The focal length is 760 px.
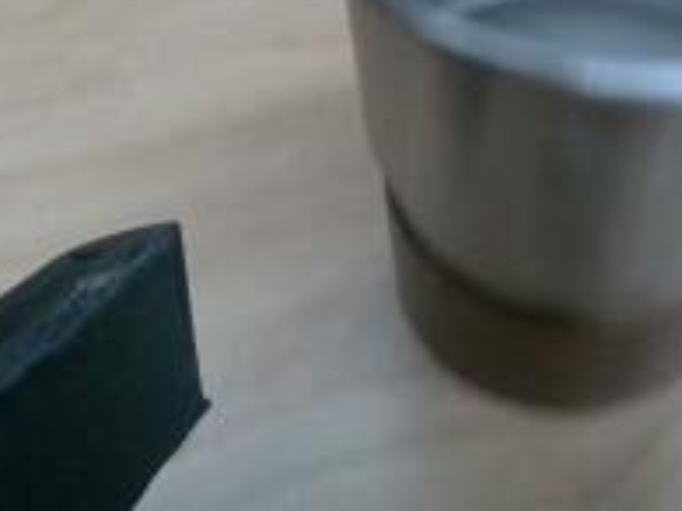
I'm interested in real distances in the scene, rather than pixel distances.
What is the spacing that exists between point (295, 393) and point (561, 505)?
0.171 feet

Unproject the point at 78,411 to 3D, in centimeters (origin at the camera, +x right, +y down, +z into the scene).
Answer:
(-2.2, 1.3, 7.2)

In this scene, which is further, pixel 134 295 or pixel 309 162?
pixel 309 162

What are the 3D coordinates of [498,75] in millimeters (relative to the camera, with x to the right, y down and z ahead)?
(15, -18, 72)

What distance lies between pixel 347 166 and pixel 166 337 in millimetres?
98

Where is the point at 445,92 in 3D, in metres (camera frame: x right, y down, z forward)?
(0.011, -0.017, 0.079)

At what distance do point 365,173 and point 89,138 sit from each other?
0.066 meters

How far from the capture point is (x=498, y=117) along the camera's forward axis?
78mm

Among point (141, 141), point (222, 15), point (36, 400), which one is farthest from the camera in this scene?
point (222, 15)

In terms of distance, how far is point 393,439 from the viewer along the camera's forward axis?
0.453 ft

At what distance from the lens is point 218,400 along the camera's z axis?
147 mm

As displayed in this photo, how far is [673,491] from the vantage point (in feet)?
0.410

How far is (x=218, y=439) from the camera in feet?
0.469

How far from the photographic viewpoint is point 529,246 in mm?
96

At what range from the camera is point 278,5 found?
21.1cm

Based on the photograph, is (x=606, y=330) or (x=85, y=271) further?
(x=606, y=330)

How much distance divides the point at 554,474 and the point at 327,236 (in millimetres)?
68

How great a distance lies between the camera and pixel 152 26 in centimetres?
21.2

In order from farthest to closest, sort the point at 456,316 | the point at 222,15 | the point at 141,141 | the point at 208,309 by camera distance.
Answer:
1. the point at 222,15
2. the point at 141,141
3. the point at 208,309
4. the point at 456,316

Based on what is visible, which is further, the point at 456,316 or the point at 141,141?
the point at 141,141

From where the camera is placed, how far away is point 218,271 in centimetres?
16.4

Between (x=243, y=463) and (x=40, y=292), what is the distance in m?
0.072

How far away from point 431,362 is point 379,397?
0.039 feet
